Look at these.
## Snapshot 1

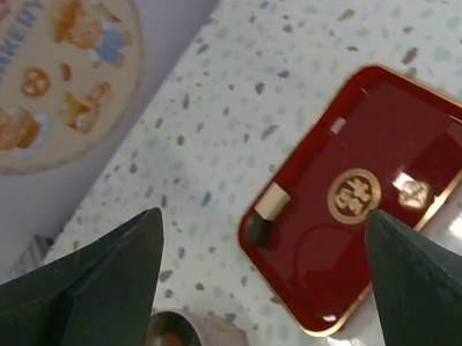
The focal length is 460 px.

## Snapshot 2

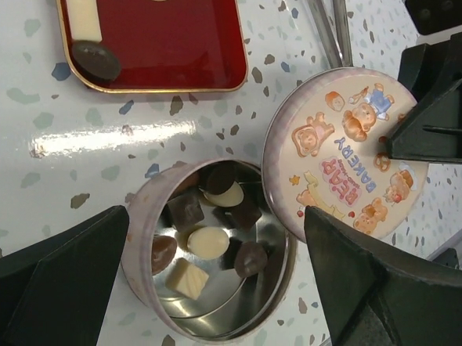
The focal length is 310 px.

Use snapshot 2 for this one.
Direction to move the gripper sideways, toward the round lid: right.
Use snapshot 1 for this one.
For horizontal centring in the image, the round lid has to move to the right.
